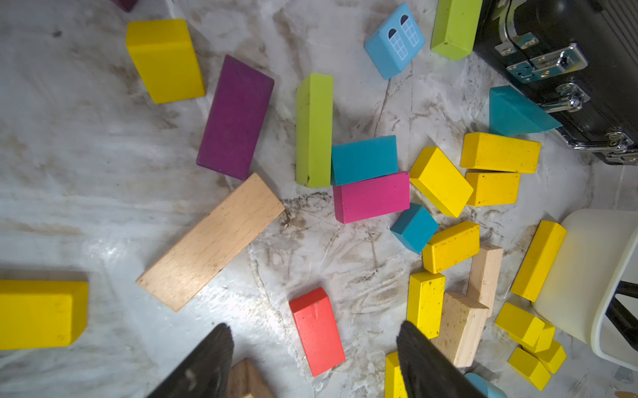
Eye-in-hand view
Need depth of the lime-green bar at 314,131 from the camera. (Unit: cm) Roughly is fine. About 13 cm.
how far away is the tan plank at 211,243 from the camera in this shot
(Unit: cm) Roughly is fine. About 14 cm.
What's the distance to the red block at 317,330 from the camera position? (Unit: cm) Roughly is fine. About 17 cm.
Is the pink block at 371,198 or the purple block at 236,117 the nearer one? The purple block.
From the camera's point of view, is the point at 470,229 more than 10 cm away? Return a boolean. True
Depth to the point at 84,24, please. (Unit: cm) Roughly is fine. About 11 cm.
